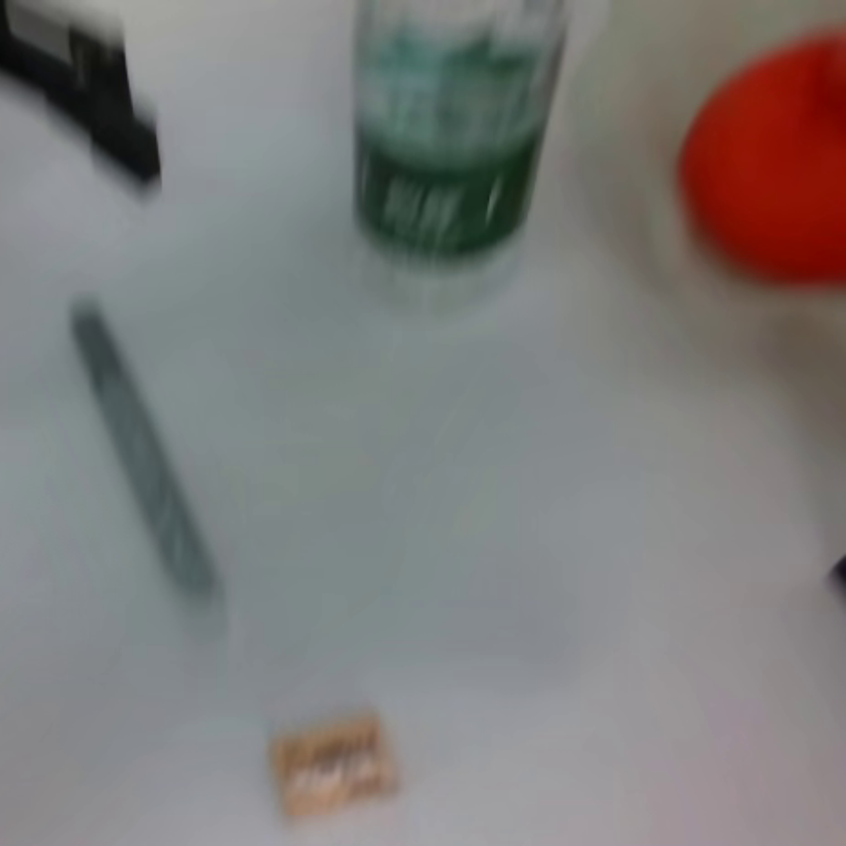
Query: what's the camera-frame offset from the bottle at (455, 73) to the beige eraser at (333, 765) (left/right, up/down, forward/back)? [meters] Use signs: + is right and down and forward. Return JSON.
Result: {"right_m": -0.032, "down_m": 0.187, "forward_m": 0.008}
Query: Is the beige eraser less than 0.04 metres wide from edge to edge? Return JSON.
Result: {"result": true}
